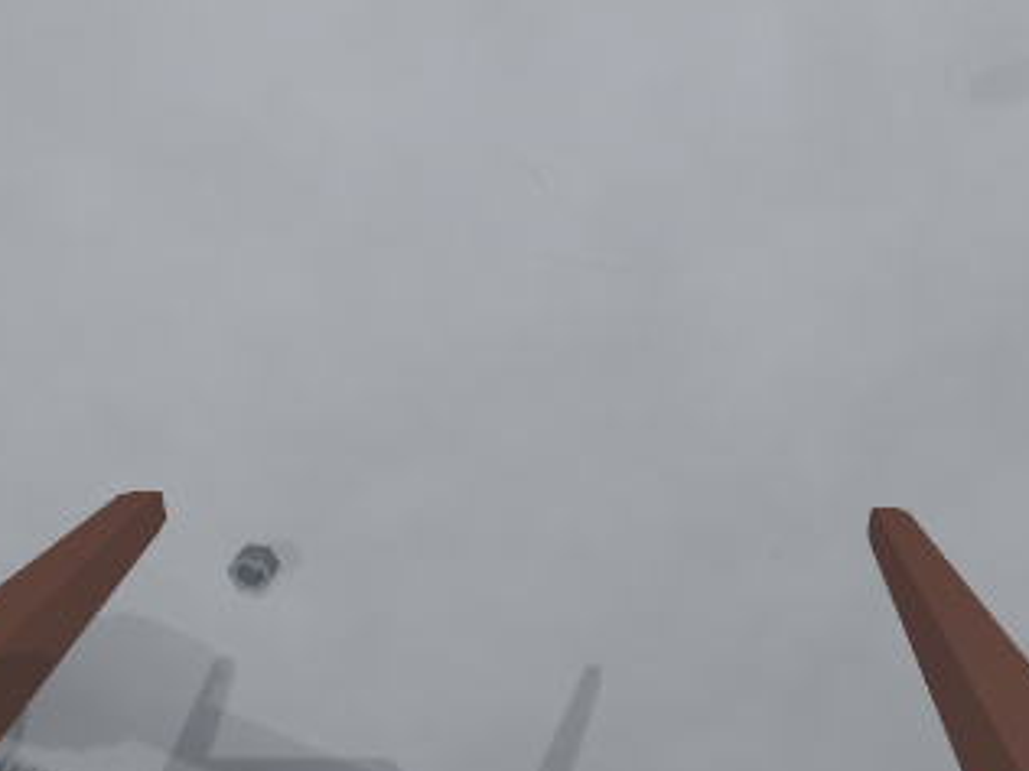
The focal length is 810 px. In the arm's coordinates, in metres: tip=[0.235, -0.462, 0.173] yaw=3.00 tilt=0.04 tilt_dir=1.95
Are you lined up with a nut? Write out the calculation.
Nut: at (249, 574)
Where the gripper would land: (557, 266)
Offset right in the image ~ -0.076 m
Offset up in the image ~ -0.083 m
Image right, in the arm's axes = (cos(yaw), sin(yaw)) = (cos(3.00), sin(3.00)) = (-0.990, 0.141)
Image up, in the arm's axes = (-sin(yaw), cos(yaw)) = (-0.141, -0.990)
Move = offset right * image right + offset up * image up = -0.076 * (-0.990, 0.141) + (-0.083) * (-0.141, -0.990) = (0.087, 0.071) m
Goal = tip + move = (0.235, -0.462) + (0.087, 0.071) = (0.322, -0.391) m
Distance to move = sqrt(0.087**2 + 0.071**2) = 0.112 m
Lined up (within 0.02 m)? 0.112 >= 0.02, so no
